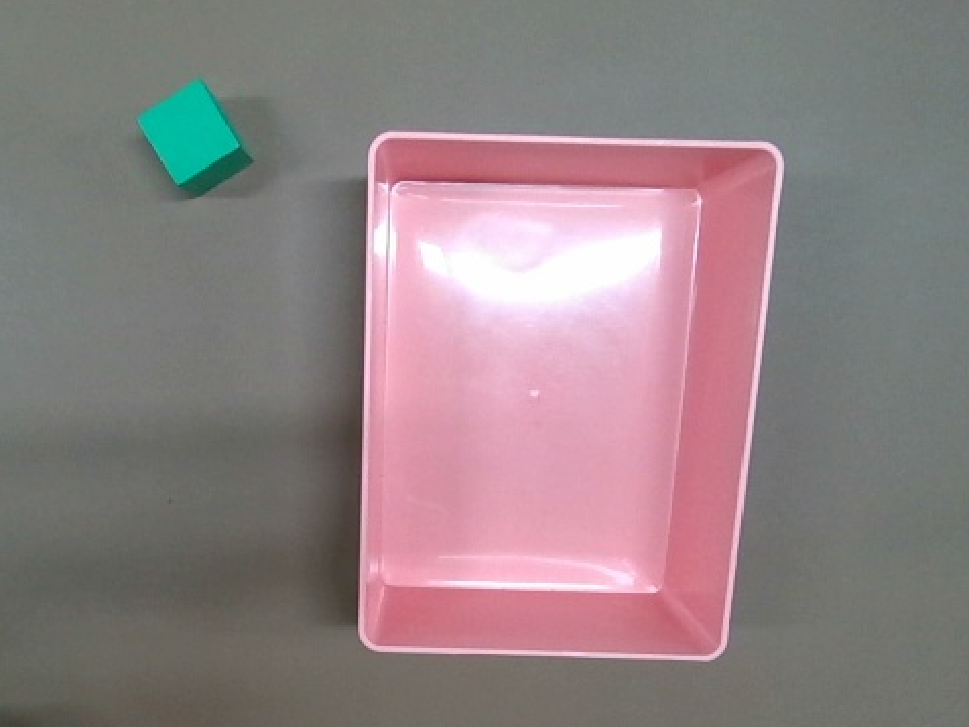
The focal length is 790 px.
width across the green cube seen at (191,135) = 5.0 cm
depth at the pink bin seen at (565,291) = 56.2 cm
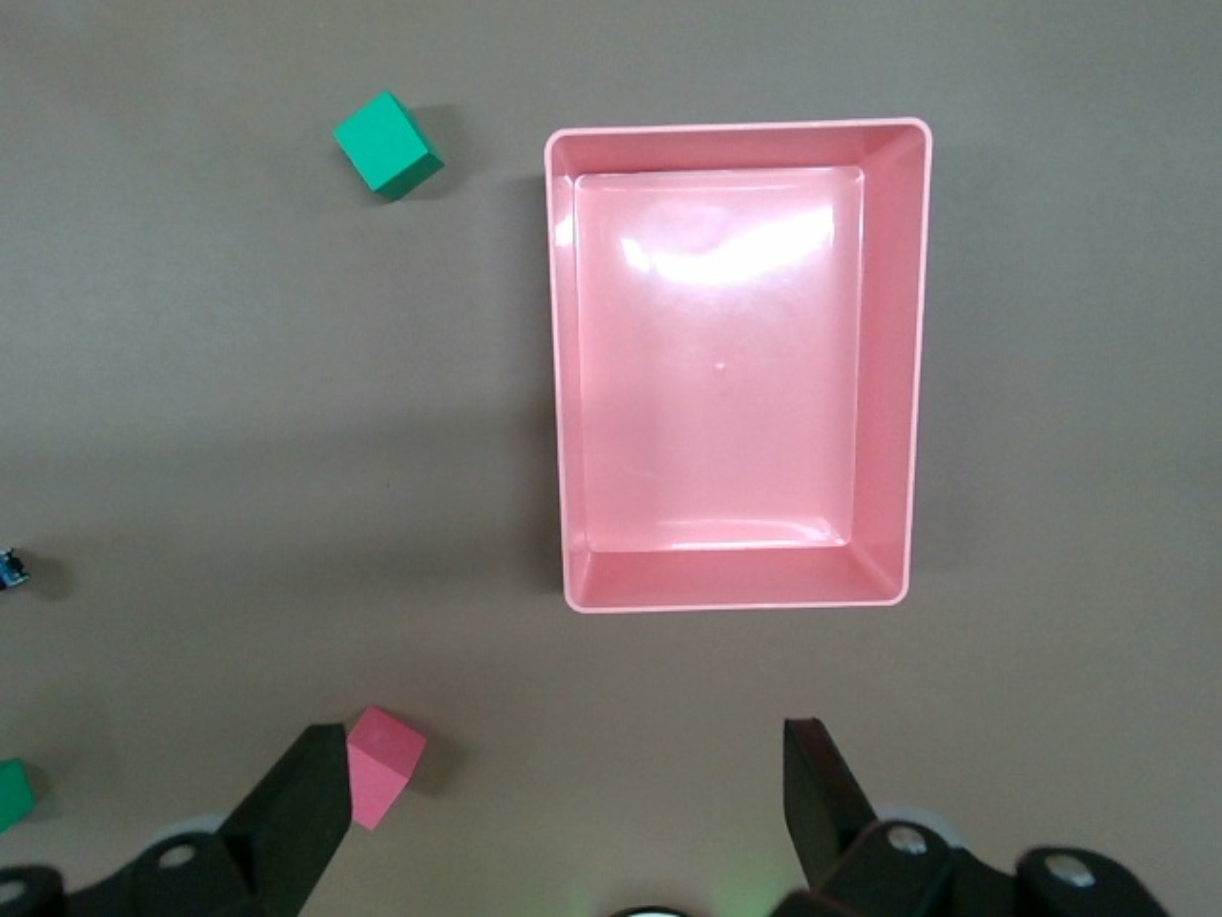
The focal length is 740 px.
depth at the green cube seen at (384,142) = 50.5 cm
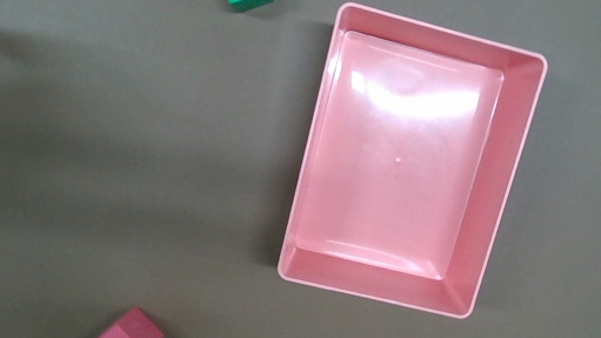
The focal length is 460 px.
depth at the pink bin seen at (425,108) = 60.4 cm
